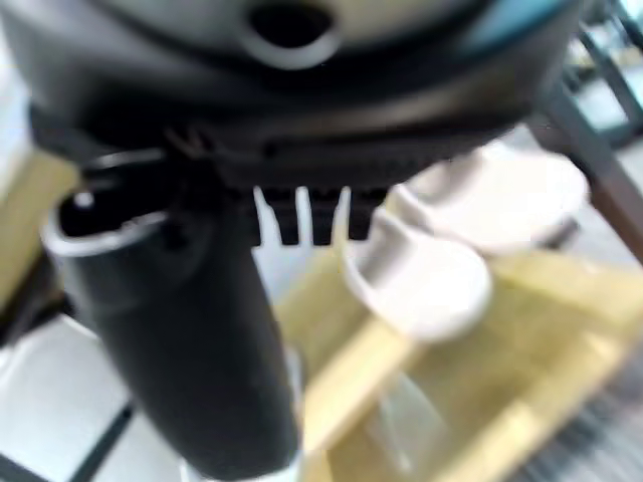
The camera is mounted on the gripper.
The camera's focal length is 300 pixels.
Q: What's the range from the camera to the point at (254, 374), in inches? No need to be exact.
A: Estimated at 3 in.
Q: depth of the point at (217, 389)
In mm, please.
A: 80 mm, roughly.
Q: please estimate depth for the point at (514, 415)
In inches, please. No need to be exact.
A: Estimated at 13 in.
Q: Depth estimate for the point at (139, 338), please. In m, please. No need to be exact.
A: Somewhere near 0.07 m.
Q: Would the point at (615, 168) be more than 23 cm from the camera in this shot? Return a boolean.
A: true
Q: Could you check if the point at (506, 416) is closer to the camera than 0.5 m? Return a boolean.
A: true
